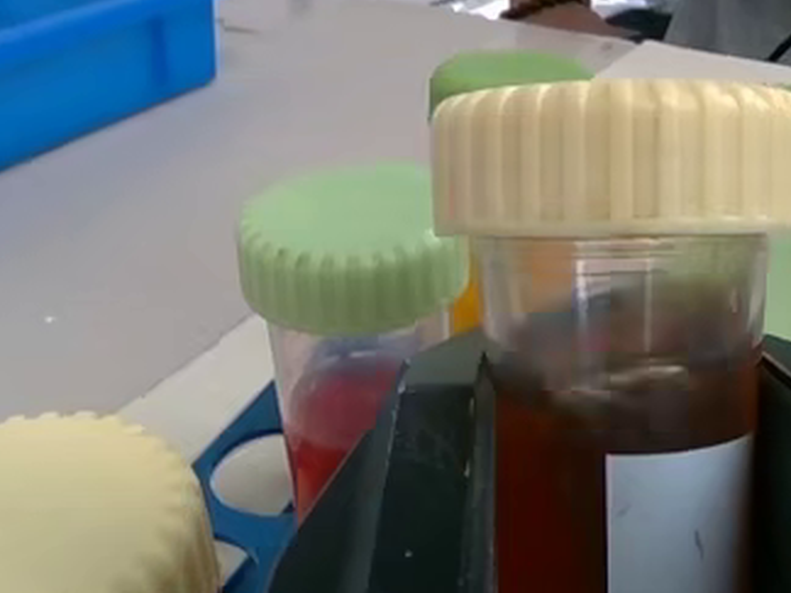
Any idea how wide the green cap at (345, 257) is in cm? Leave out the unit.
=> 3.0
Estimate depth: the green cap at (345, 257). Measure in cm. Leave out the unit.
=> 13.4
